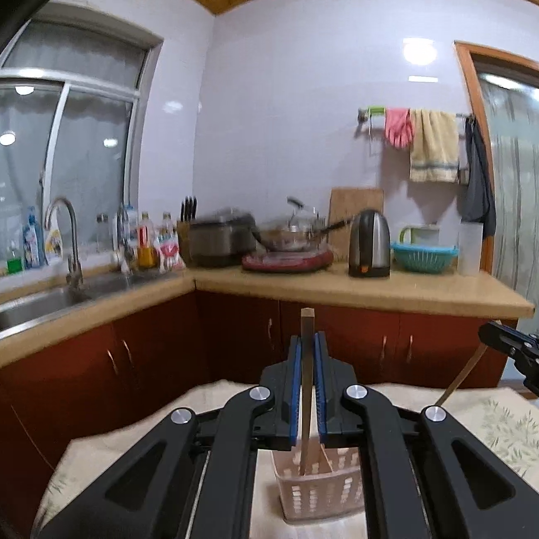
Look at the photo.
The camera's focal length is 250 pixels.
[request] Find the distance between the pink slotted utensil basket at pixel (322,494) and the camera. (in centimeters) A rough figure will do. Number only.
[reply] 21
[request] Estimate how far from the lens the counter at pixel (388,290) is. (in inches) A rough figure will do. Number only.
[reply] 27
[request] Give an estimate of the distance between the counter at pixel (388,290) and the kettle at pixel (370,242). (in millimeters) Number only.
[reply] 182
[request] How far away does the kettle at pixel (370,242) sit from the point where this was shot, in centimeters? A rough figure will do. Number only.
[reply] 80
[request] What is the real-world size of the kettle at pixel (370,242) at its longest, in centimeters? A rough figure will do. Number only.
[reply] 23
